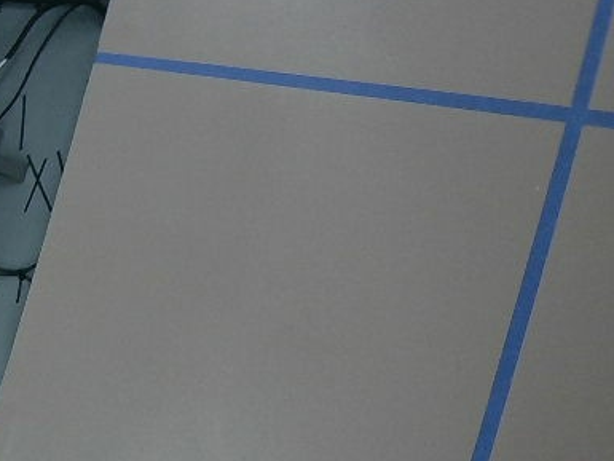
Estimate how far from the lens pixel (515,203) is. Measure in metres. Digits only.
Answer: 0.485
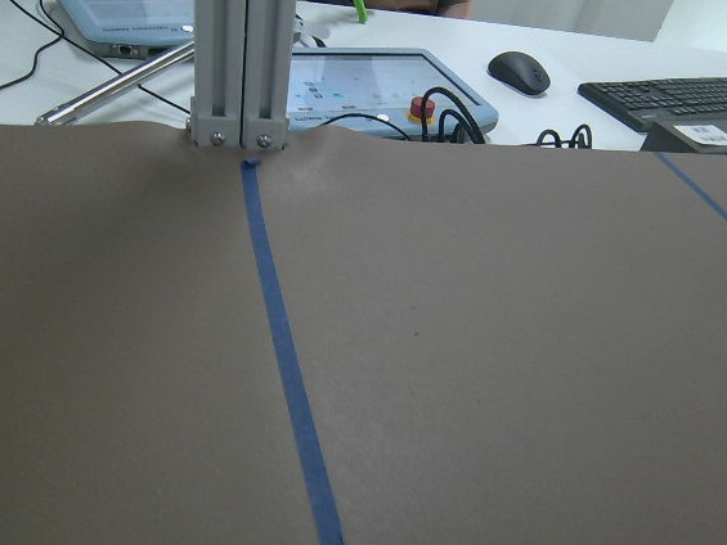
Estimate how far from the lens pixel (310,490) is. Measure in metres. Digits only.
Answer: 0.247
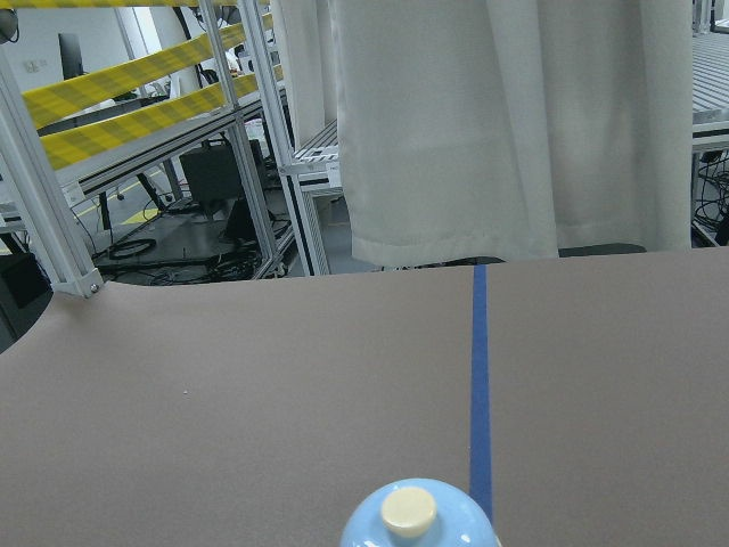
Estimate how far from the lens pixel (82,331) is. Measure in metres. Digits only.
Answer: 0.489
